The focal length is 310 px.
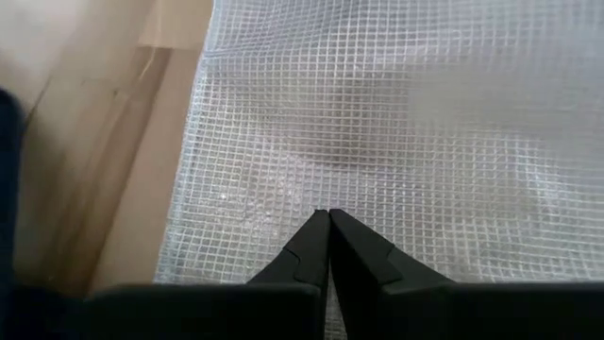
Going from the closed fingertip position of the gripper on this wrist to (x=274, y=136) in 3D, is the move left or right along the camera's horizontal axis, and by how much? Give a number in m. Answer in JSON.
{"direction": "left", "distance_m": 0.022}

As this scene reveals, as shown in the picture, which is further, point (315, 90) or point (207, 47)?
point (207, 47)

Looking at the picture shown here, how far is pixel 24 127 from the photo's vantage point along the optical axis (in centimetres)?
13.8

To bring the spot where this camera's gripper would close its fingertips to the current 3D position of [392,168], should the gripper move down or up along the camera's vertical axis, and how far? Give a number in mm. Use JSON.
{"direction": "up", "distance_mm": 21}

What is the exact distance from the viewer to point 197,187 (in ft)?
0.398

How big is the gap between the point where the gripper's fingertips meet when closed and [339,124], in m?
0.040

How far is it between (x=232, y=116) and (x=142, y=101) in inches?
1.78

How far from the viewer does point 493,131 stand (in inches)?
4.51

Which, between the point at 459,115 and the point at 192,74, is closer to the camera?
the point at 459,115

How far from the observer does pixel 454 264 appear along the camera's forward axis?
10.2 cm

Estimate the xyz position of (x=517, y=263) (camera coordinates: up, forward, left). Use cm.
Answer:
(-3.0, 10.1, -7.1)

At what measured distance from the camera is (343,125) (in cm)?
12.0

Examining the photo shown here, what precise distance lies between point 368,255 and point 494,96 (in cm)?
9.0

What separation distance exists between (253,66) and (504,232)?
117mm

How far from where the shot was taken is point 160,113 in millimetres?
136

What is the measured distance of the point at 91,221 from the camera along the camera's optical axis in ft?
0.397

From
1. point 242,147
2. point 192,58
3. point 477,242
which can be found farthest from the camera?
point 192,58

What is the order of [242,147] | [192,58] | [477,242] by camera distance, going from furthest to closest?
[192,58]
[242,147]
[477,242]

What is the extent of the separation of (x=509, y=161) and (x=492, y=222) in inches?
0.95

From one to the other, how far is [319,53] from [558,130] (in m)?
0.097

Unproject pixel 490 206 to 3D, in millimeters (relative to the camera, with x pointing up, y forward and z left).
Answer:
(-12, 106, -65)

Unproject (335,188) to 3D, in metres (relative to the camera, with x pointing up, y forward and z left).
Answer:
(-0.006, 0.114, -0.012)

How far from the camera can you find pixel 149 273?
11.2cm

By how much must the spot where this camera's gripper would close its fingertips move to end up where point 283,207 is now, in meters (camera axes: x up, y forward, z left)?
(0.006, 0.003, 0.018)

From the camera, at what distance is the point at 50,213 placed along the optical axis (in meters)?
0.123

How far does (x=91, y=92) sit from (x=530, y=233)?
191 millimetres
